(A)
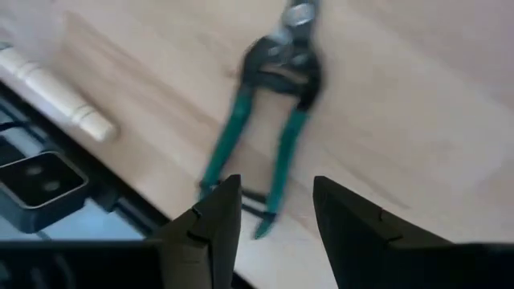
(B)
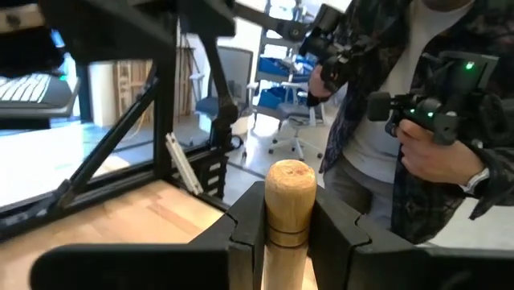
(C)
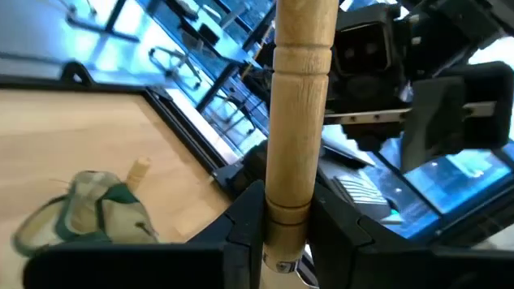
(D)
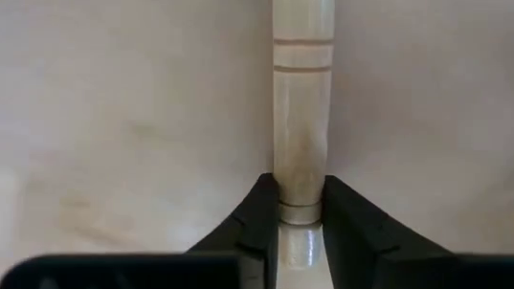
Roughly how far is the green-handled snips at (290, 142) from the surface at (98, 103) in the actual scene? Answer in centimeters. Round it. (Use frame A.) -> 15
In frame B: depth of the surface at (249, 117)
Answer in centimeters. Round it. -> 376
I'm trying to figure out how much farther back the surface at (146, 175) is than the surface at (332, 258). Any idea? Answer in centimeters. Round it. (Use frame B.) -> 53
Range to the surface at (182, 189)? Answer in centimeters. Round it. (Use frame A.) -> 19
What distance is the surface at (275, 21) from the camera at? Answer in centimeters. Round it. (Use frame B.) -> 64
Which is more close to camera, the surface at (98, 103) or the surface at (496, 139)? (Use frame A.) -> surface at (496, 139)
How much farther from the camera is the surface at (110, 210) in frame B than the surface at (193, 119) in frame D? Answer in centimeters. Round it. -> 38
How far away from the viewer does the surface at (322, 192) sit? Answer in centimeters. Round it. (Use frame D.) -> 10
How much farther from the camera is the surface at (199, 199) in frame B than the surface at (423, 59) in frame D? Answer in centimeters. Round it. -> 48
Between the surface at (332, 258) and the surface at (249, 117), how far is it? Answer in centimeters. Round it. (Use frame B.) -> 373
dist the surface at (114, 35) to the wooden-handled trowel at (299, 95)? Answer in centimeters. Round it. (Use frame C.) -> 344
